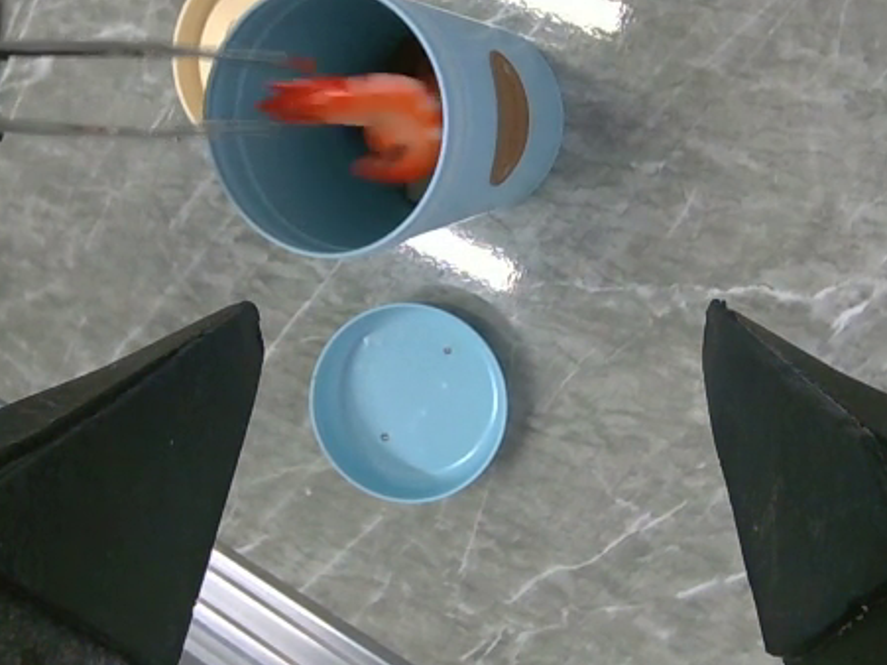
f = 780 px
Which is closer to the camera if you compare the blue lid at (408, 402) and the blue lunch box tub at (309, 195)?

The blue lunch box tub

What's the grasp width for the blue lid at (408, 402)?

About 11.1 centimeters

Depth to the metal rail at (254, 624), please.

About 53.4 centimeters

